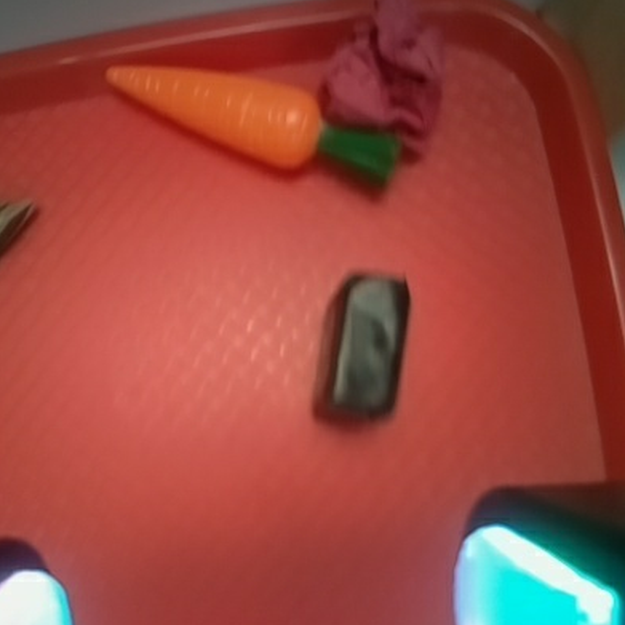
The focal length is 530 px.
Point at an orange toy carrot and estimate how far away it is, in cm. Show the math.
Position in the image: (237, 114)
Endpoints: (238, 150), (266, 80)
Apparent size = sqrt((266 - 238)^2 + (150 - 80)^2) = 75 px
Actual size: about 2.8 cm
Depth = focal length * actual size / apparent size = 530 * 2.8 / 75 = 19.8 cm
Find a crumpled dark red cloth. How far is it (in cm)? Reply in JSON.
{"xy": [389, 74], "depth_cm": 18.8}
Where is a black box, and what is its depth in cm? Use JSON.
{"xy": [363, 346], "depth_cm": 17.1}
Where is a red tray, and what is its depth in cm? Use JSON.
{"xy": [181, 473], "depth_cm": 20.8}
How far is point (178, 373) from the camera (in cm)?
21.0
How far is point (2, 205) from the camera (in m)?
0.208
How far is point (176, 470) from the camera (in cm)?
20.8
